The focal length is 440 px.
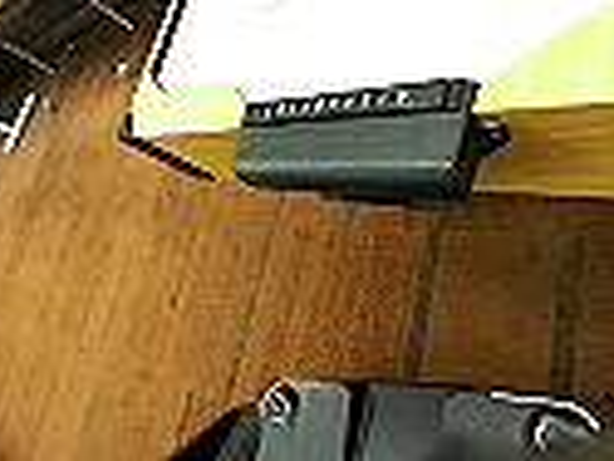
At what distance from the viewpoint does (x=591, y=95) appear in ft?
0.768

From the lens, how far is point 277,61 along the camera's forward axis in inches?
19.04

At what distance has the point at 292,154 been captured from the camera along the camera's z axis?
0.379 meters

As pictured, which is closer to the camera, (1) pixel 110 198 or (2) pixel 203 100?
(2) pixel 203 100

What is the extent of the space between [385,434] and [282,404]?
23.9 centimetres

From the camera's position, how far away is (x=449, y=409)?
2.360 feet

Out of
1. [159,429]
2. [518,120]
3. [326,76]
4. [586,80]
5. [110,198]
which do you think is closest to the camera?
[586,80]

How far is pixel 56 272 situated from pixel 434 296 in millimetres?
2519

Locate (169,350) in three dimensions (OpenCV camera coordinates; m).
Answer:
(-0.539, 0.476, 1.786)

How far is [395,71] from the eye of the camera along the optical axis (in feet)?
1.184

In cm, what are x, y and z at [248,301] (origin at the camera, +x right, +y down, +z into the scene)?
(-20.3, 24.8, 156.0)

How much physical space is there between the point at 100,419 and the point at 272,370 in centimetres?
103.6

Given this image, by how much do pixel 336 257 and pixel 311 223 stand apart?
171 millimetres

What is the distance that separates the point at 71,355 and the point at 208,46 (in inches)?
86.92

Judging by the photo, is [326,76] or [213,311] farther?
[213,311]

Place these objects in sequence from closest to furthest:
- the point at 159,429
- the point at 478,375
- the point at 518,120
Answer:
the point at 518,120
the point at 478,375
the point at 159,429

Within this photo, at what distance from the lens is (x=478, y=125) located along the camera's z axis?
288mm

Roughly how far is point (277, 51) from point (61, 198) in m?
3.170

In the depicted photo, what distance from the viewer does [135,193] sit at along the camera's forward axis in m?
2.429

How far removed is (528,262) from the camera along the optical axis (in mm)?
963

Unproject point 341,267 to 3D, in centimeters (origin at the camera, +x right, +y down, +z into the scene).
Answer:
(10.4, 11.1, 132.8)

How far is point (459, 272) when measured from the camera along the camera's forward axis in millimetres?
1070

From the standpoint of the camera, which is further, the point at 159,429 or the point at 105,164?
the point at 105,164
